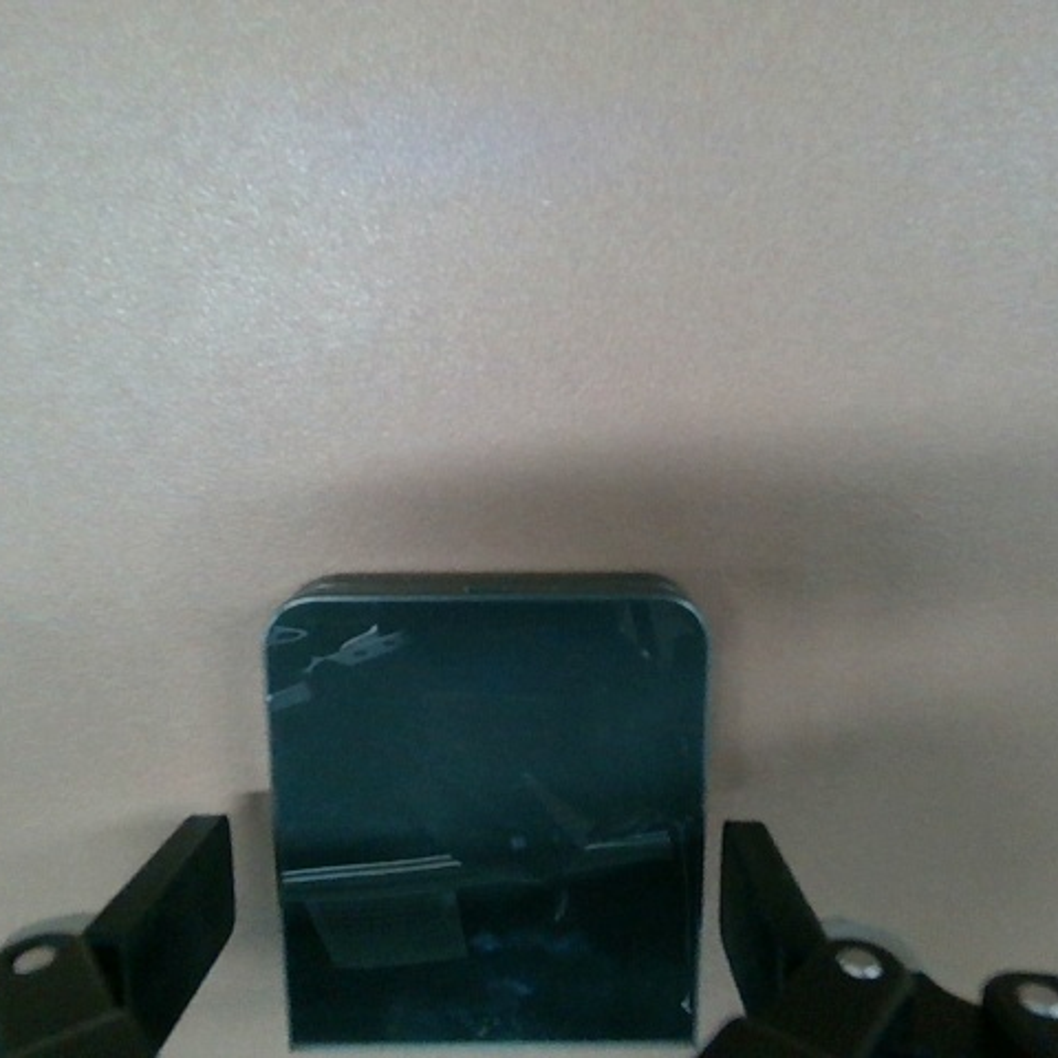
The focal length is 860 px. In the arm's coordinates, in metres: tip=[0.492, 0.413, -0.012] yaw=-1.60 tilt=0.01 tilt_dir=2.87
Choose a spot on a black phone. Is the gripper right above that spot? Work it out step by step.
Black phone: at (488, 816)
Spot straight below the gripper: (485, 842)
Offset right in the picture ≈ 0.003 m
Offset up in the picture ≈ 0.016 m
Picture right, in the arm's axes = (cos(yaw), sin(yaw)) = (cos(-1.60), sin(-1.60)) = (-0.029, -1.000)
Picture up, in the arm's axes = (-sin(yaw), cos(yaw)) = (1.000, -0.029)
Move = offset right × picture right + offset up × picture up = 0.003 × (-0.029, -1.000) + 0.016 × (1.000, -0.029) = (0.016, -0.003) m
Target = tip + move = (0.492, 0.413) + (0.016, -0.003) = (0.508, 0.410) m
Length of the move = √(0.016² + (-0.003)²) = 0.016 m
Lined up (within 0.02 m)? 0.016 < 0.02, so yes
